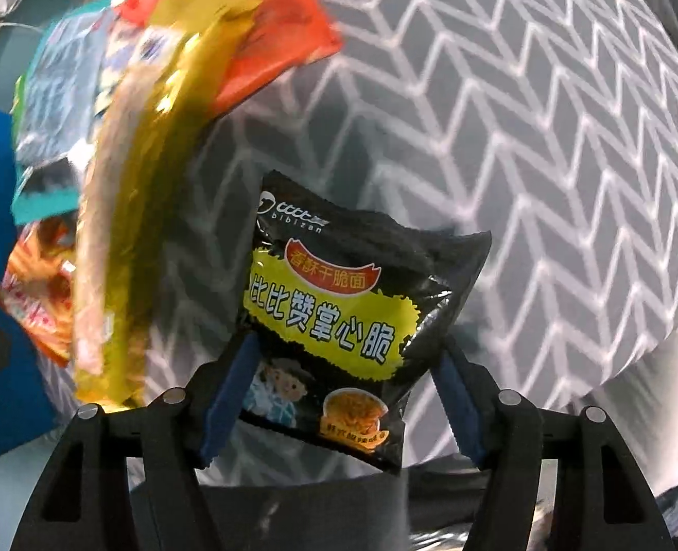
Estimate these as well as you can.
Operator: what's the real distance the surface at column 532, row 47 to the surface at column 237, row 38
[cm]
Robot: 13.6 cm
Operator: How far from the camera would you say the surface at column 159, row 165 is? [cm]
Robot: 10.8 cm
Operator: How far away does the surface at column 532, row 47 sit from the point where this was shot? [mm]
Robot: 98 mm
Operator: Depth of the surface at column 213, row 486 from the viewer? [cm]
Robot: 13.6 cm
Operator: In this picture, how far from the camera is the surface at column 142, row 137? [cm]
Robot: 9.8 cm
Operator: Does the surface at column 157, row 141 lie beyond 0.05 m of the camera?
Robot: yes
